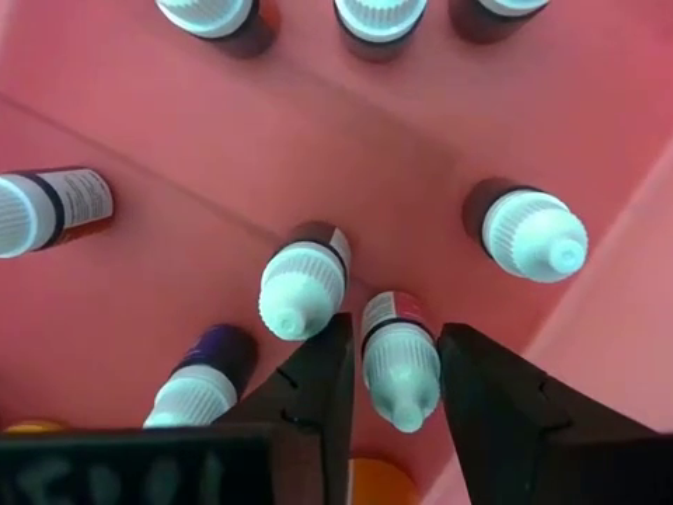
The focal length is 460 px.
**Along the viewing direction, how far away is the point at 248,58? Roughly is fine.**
approximately 12 cm

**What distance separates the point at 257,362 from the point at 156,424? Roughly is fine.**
approximately 4 cm

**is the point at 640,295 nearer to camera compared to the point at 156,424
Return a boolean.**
false

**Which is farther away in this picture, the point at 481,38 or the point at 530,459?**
the point at 481,38

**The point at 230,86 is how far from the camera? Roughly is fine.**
approximately 12 cm

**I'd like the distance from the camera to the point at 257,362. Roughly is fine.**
approximately 14 cm

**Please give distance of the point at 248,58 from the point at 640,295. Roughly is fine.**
approximately 12 cm

